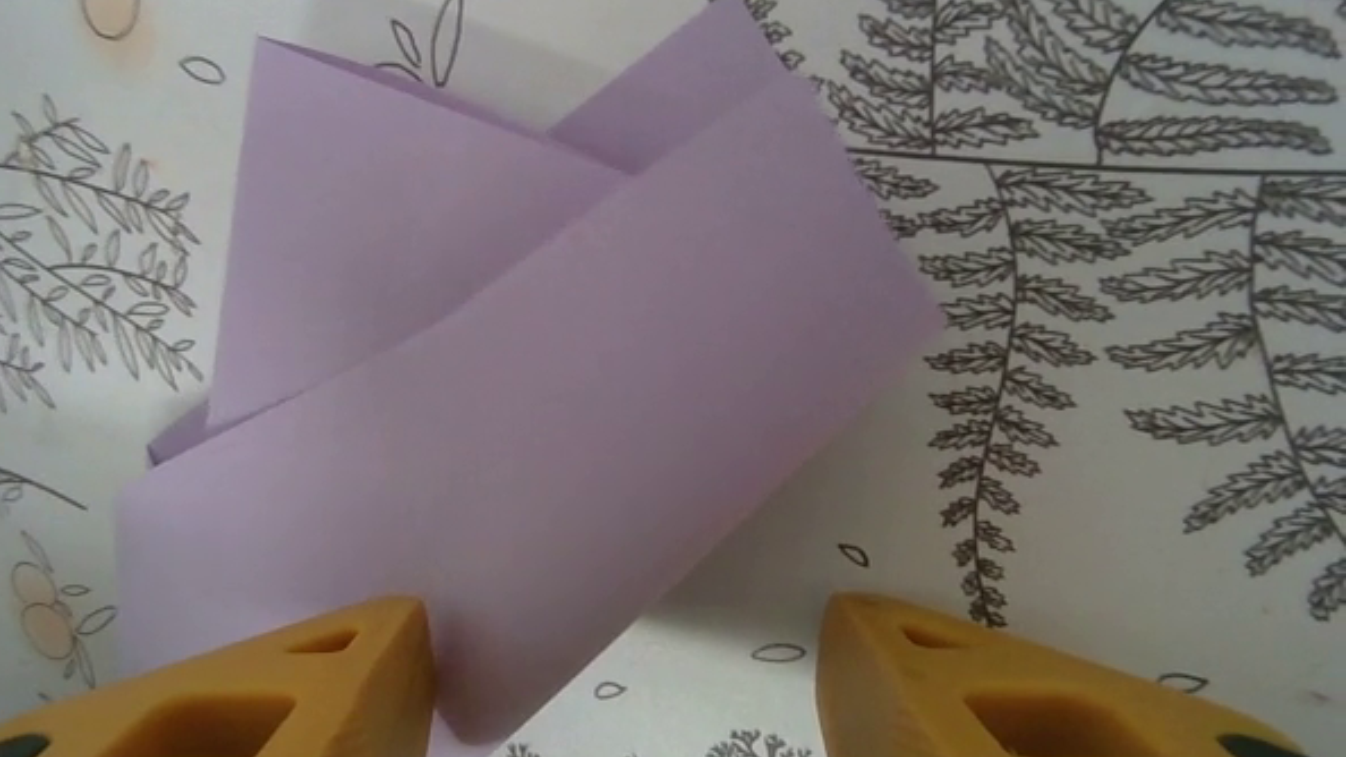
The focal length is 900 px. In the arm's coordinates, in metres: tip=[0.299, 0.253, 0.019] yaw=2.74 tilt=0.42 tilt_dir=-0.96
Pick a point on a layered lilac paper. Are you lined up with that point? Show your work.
Layered lilac paper: pixel (522, 361)
Spot straight below the gripper: (628, 639)
Gap right in the image ≈ -0.011 m
Gap up in the image ≈ 0.029 m
Image right, in the arm's axes = (cos(yaw), sin(yaw)) = (cos(2.74), sin(2.74)) = (-0.920, 0.391)
Image up, in the arm's axes = (-sin(yaw), cos(yaw)) = (-0.391, -0.920)
Move = gap right · image right + gap up · image up = -0.011 · (-0.920, 0.391) + 0.029 · (-0.391, -0.920) = (-0.001, -0.031) m
Goal = tip + move = (0.299, 0.253) + (-0.001, -0.031) = (0.298, 0.222) m
Length of the move = √((-0.001)² + (-0.031)²) = 0.031 m
Lined up (within 0.02 m)? 0.031 ≥ 0.02, so no
